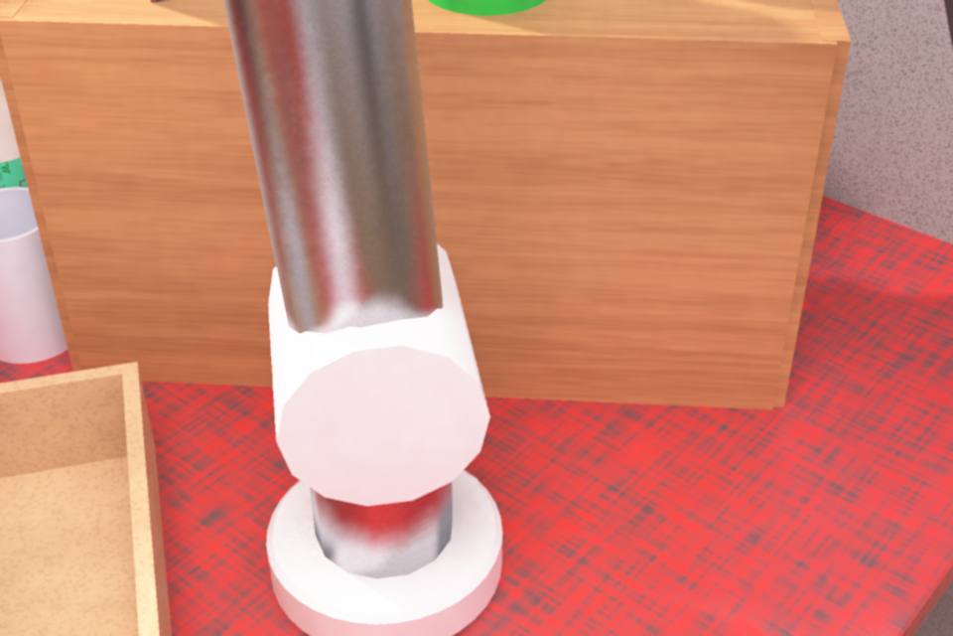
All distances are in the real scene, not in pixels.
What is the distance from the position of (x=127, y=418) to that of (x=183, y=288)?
12.4 centimetres

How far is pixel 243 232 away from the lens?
87.9 cm

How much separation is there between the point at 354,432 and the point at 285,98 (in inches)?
7.21

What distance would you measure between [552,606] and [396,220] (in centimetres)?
29.2

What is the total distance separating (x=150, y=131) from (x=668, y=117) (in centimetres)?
32.8

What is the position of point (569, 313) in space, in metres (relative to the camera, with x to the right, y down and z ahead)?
(0.064, -0.003, 0.900)

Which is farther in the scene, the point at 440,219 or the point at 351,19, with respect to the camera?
the point at 440,219

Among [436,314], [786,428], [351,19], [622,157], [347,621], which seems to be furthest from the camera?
[786,428]

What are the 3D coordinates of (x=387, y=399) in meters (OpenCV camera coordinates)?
(-0.045, 0.041, 0.663)

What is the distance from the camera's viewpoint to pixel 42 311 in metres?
0.96

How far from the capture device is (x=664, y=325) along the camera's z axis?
35.44 inches

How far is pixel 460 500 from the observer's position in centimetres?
82.0

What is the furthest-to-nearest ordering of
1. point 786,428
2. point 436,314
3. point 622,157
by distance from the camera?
point 786,428 → point 622,157 → point 436,314

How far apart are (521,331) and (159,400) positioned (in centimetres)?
26.9

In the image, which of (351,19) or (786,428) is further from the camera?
(786,428)

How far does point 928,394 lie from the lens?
3.122ft

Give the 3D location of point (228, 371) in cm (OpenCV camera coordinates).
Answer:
(-18.1, 3.9, 95.5)

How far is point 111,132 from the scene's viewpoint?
840 millimetres

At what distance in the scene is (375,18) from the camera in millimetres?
565

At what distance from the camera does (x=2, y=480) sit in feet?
2.89

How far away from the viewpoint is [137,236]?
0.89m

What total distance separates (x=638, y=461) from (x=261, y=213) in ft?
1.00
